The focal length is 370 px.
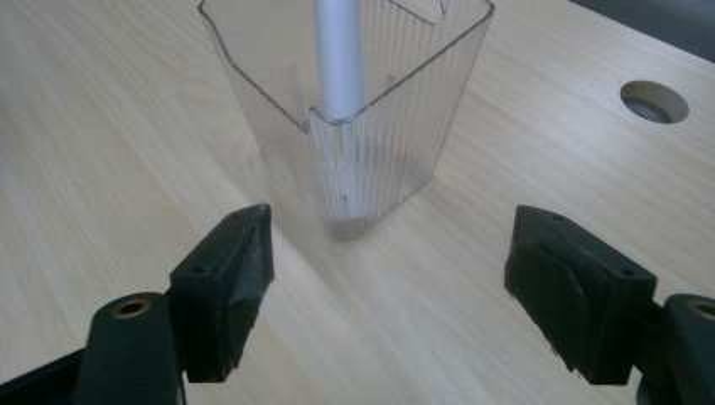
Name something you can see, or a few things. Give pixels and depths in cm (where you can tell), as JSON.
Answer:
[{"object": "toothbrush handle", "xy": [339, 54], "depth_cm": 18.9}, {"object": "cup", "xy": [354, 108]}]

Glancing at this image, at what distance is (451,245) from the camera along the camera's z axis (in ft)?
0.74

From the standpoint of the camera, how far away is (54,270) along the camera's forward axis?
21.5cm

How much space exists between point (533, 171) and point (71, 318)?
0.30 meters

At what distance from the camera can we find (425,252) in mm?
222

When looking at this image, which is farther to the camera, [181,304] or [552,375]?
[552,375]

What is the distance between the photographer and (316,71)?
9.69 inches

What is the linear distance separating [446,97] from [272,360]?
6.25 inches

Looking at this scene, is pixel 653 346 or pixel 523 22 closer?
pixel 653 346

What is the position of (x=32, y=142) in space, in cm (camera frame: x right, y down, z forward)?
(-23.7, -4.5, 26.6)

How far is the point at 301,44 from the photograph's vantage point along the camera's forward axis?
0.23m

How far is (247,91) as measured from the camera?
0.19 meters

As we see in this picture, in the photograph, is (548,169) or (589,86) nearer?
(548,169)

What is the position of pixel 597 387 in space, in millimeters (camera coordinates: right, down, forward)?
(123, 93, 184)

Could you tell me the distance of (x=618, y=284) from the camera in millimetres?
65

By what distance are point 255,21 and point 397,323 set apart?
18.1 cm

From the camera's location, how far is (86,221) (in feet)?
0.76

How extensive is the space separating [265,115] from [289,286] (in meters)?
0.10
